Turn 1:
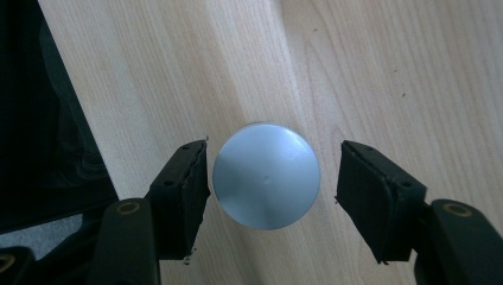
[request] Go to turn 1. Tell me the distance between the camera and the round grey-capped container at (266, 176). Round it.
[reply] 4 inches, roughly.
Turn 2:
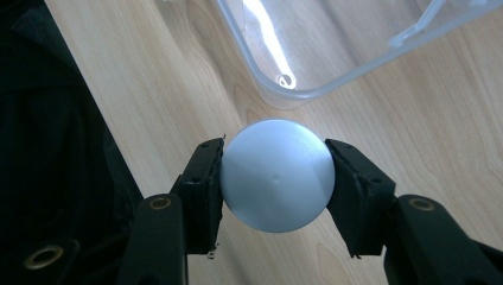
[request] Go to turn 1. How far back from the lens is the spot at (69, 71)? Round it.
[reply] Its depth is about 6 inches.
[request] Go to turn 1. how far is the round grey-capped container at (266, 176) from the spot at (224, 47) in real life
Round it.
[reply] Somewhere around 3 inches.
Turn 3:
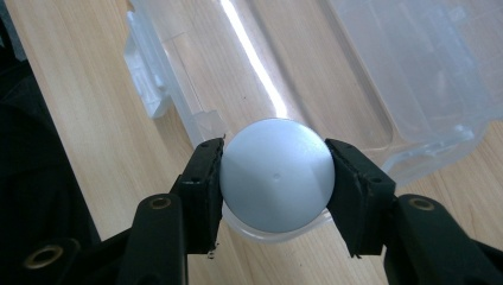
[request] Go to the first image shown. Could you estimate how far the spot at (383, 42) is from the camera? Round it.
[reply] 6 inches.
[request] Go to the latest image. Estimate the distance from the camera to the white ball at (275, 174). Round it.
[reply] That's 3 inches.
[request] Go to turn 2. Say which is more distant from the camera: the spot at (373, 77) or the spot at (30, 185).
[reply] The spot at (30, 185) lies farther out.
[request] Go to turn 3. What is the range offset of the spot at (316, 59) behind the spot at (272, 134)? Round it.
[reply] About 8 inches.
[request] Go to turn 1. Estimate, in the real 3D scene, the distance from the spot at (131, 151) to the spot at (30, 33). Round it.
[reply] It comes to 6 inches.
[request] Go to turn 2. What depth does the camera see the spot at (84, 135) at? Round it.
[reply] Its depth is about 13 inches.
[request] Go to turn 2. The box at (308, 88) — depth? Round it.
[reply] 10 inches.
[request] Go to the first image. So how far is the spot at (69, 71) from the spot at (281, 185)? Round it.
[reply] 5 inches
